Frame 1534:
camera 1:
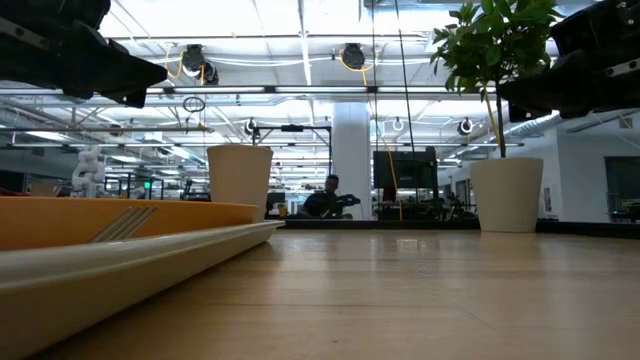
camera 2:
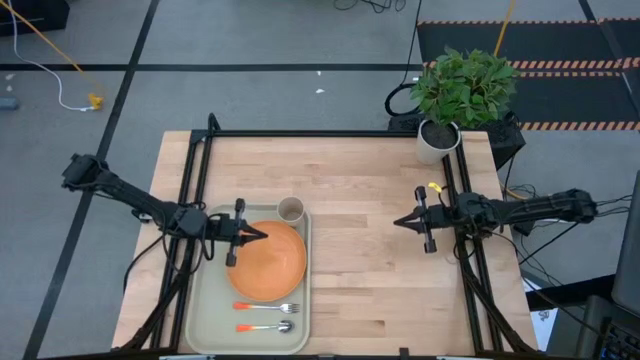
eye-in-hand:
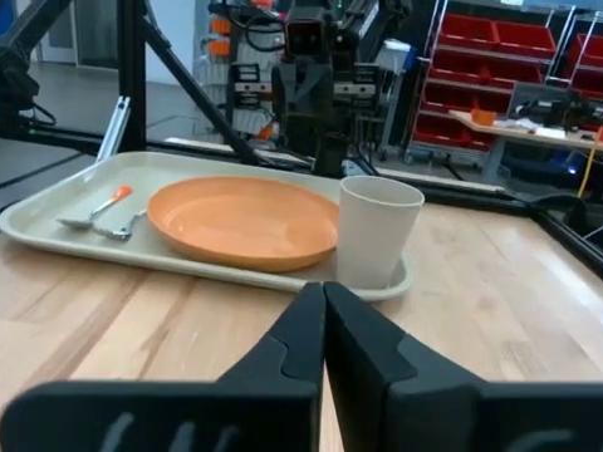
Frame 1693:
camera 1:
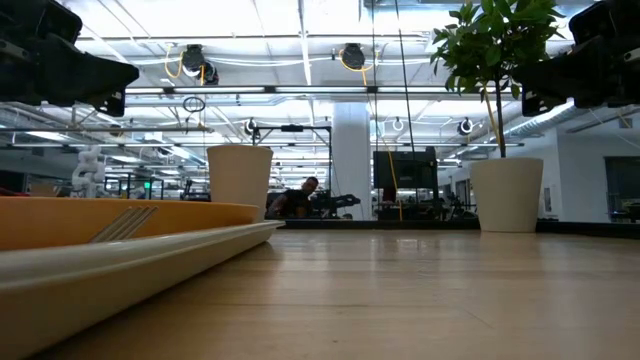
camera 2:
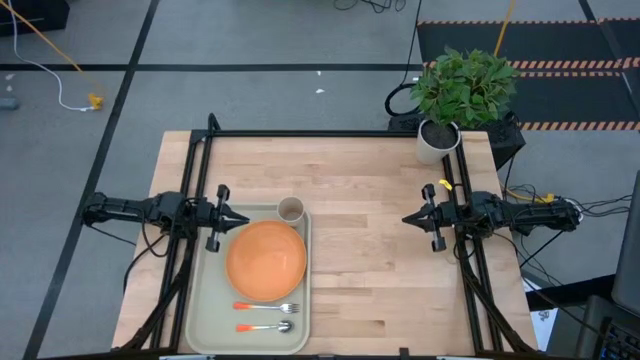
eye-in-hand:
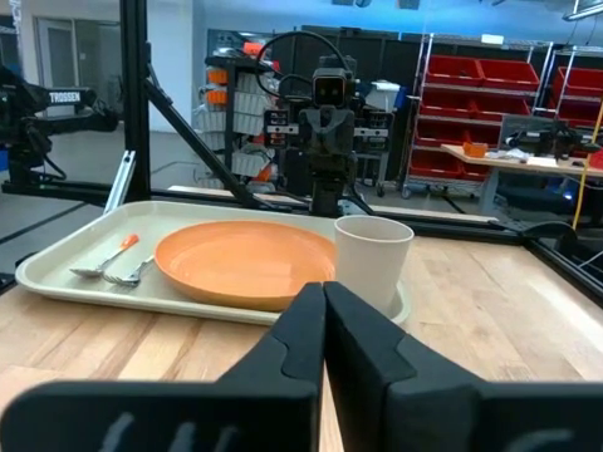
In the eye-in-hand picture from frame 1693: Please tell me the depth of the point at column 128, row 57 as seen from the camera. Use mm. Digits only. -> 640
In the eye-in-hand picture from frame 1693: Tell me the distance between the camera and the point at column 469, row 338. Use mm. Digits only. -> 429
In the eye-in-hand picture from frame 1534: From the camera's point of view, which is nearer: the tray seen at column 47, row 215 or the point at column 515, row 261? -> tray seen at column 47, row 215
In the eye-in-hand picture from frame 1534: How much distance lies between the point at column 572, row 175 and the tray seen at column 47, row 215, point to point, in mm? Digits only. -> 3009
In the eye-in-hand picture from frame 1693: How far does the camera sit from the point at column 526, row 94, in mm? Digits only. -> 3305
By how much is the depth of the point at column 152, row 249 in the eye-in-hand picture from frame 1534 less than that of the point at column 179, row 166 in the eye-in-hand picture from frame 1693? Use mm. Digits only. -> 3138
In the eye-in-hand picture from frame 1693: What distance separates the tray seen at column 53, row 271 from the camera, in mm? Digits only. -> 464
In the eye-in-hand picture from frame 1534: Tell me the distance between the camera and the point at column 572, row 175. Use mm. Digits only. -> 2660
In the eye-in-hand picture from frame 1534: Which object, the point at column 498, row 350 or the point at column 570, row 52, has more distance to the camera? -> point at column 570, row 52
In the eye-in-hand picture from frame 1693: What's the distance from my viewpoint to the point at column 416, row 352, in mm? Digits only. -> 68
